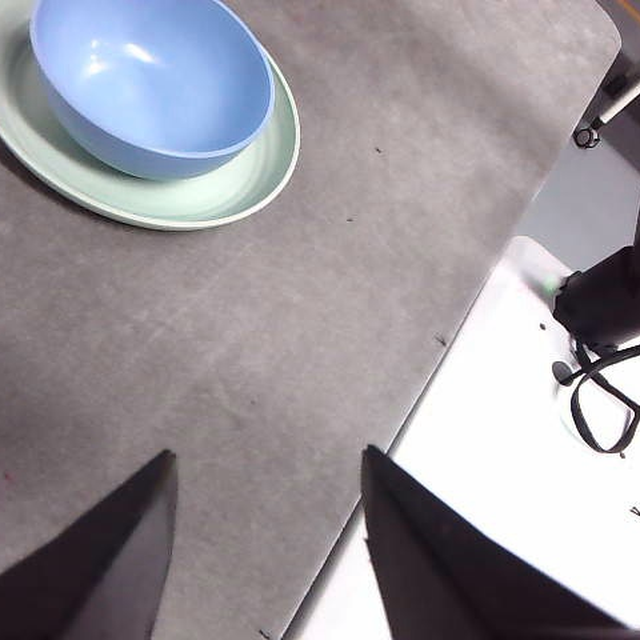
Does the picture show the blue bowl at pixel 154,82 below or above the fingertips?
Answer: Above
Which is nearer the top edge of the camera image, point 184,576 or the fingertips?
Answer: The fingertips
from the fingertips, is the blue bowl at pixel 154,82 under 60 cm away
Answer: Yes
